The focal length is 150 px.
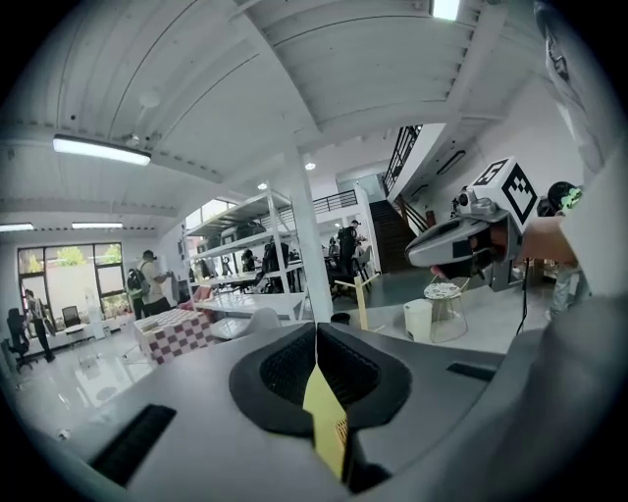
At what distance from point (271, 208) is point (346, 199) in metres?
7.003

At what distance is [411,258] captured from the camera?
6.55 inches

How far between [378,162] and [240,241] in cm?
806.9

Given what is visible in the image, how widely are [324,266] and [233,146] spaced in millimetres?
2213

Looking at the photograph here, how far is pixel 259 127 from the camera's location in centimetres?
157.6

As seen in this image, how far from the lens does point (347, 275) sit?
206.8 cm

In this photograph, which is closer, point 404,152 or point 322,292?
point 322,292

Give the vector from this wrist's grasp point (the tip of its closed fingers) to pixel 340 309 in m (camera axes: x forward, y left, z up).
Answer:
(1.851, -0.357, -0.776)

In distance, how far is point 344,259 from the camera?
2.177 meters

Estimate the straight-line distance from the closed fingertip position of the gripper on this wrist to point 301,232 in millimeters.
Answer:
1749

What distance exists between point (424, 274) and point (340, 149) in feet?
23.737

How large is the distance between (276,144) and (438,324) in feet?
10.748

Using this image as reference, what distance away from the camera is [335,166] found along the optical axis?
23.667 feet

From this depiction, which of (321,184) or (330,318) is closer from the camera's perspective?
(330,318)

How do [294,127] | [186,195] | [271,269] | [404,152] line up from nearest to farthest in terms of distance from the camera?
[271,269]
[294,127]
[186,195]
[404,152]

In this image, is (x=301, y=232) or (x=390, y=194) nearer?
(x=301, y=232)

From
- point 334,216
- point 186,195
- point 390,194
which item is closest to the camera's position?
point 186,195

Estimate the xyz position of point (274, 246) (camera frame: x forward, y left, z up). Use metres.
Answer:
(1.461, 0.408, 0.034)

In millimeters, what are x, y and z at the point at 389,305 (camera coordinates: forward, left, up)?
(1744, -967, -724)

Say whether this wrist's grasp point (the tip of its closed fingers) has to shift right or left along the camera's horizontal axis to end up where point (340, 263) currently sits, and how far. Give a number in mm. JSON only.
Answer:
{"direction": "right", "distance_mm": 389}

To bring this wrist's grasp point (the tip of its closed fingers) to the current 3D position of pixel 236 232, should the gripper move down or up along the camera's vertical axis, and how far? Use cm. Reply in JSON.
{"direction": "up", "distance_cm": 28.0}

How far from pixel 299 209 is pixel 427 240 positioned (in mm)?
1765

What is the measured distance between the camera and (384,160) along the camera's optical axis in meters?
6.554

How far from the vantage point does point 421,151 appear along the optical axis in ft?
7.796

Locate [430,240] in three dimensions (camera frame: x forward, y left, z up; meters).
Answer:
(0.160, -0.147, 0.012)

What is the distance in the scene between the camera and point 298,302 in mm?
1721

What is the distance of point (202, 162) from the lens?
183.7 cm
